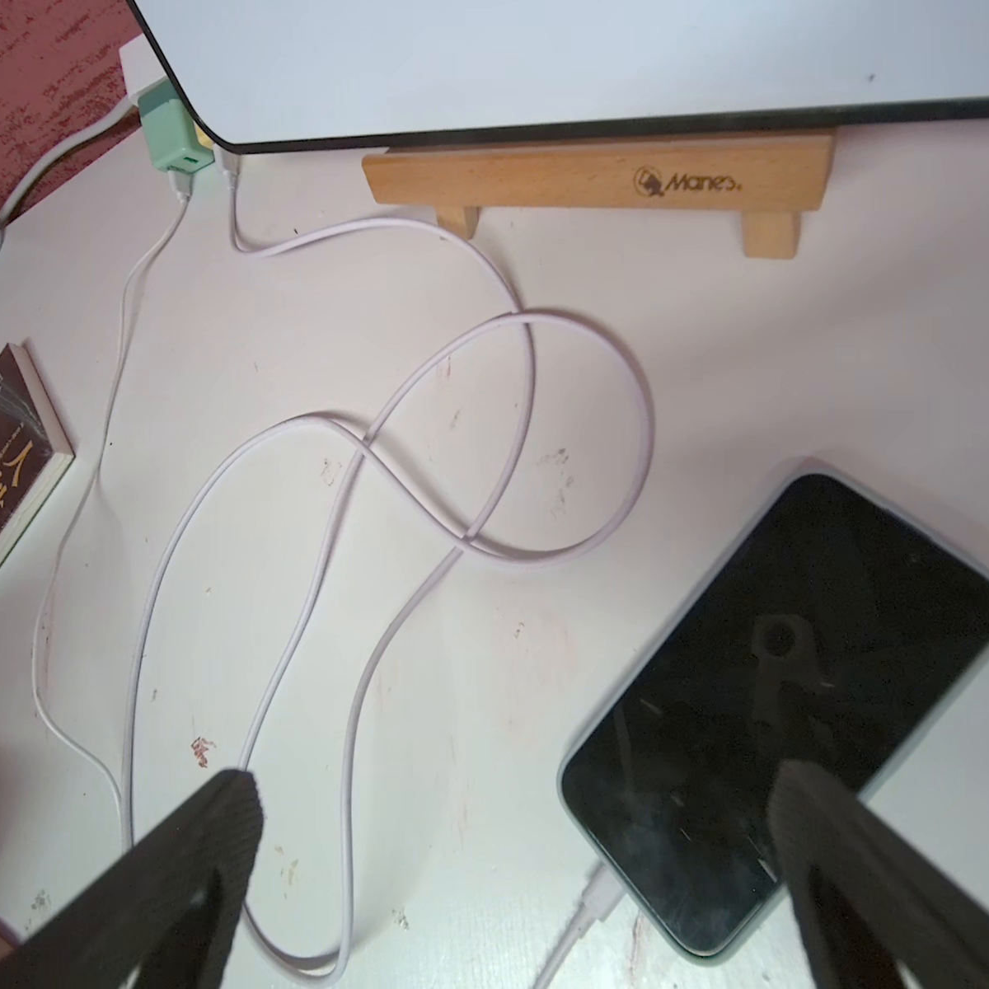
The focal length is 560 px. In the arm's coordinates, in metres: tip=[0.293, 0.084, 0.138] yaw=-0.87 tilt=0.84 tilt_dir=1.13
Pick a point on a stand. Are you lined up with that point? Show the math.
Stand: at (596, 175)
Going straight down, the gripper lands at: (651, 729)
Gap right in the picture ≈ 0.001 m
Gap up in the picture ≈ 0.185 m
Picture right, in the arm's axes = (cos(yaw), sin(yaw)) = (cos(-0.87), sin(-0.87)) = (0.645, -0.764)
Picture up, in the arm's axes = (-sin(yaw), cos(yaw)) = (0.764, 0.645)
Move = gap right × picture right + gap up × picture up = 0.001 × (0.645, -0.764) + 0.185 × (0.764, 0.645) = (0.142, 0.119) m
Goal = tip + move = (0.293, 0.084) + (0.142, 0.119) = (0.435, 0.203) m
Length of the move = √(0.142² + 0.119²) = 0.185 m
Lined up (within 0.02 m)? 0.185 ≥ 0.02, so no
